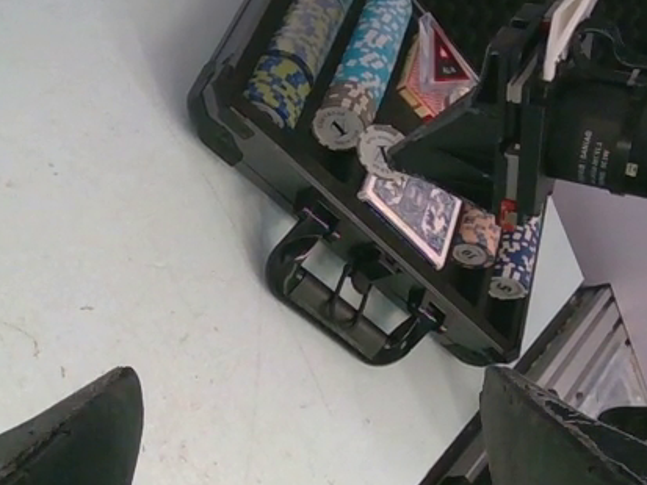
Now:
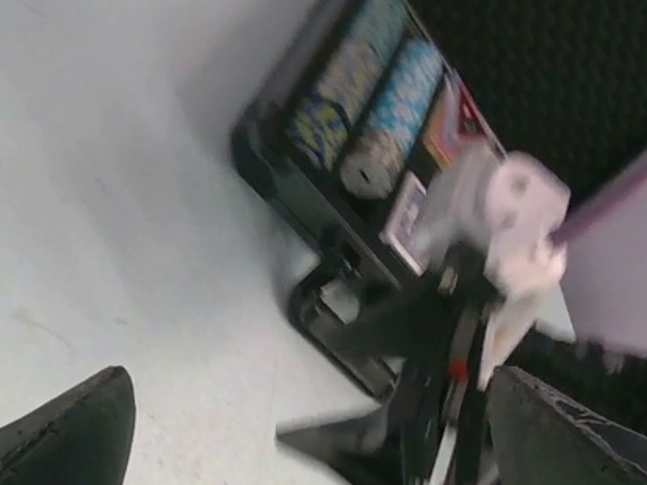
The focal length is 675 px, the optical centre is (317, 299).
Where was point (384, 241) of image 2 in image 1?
[363, 200]
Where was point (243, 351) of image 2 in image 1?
[223, 326]
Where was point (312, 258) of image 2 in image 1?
[287, 222]
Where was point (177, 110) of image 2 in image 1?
[128, 80]
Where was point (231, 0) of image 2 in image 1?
out of view
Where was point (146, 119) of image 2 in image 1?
[95, 93]
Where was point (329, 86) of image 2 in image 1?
[287, 39]
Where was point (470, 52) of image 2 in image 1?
out of view
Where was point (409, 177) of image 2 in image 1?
[385, 128]
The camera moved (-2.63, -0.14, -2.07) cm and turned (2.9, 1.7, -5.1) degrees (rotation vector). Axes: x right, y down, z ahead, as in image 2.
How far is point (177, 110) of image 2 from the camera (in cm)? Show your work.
Match in image 1: (128, 80)
Lens distortion: small
With the camera's turn undone = (128, 80) rotated by (-2.9, -1.7, 5.1) degrees = (128, 99)
Parallax in x = 128 - 177 = -49 px
Pixels from centre = 128 - 317 = -189 px
Depth = (focal length · move right - pixels from centre · move ahead) / parallax = (675 · (-2.63) - (-189) · (-2.07)) / (-49) = (-1775.25 - 391.23) / (-49) = -2166.48 / (-49) = 44.2 cm
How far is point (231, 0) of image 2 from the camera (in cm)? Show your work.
Match in image 1: out of view, so can't triangulate
Depth ≈ 48.6 cm
